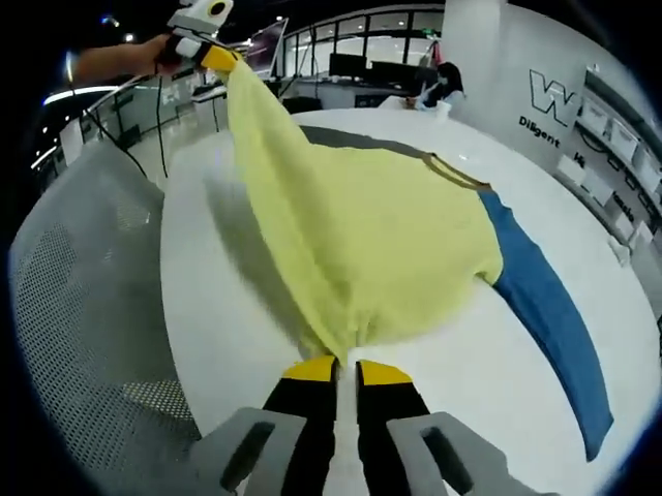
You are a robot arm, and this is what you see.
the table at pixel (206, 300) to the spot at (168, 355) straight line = 6.1 cm
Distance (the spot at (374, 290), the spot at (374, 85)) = 260.9 cm
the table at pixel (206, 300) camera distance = 14.8 cm
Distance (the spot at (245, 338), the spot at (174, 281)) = 9.7 cm
